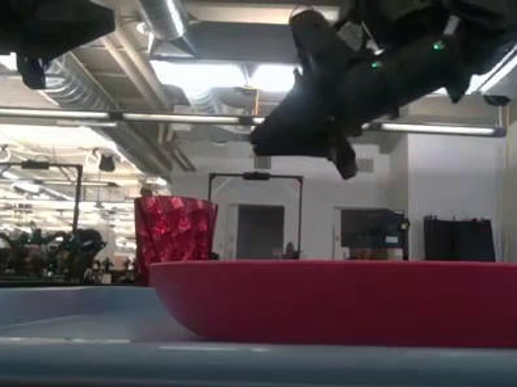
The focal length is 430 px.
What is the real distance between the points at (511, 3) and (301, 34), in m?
0.197
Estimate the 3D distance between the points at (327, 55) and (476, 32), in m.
0.162
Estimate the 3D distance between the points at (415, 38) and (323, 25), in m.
0.112
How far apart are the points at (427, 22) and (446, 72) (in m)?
0.054
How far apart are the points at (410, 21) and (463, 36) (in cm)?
5.2
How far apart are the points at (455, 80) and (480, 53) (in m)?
0.034
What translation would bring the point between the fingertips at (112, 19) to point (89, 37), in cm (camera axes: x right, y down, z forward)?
-2.2, 1.8, 0.0
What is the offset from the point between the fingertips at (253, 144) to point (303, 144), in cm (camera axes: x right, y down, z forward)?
5.0, 0.0, 0.2
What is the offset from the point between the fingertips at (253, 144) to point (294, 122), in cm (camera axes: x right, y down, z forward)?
4.0, -1.4, -3.2
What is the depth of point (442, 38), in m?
0.399
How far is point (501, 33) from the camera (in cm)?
38.6
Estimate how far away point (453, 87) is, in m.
0.419
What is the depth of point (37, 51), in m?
0.423
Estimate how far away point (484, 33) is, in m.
0.393
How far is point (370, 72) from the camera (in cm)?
39.8
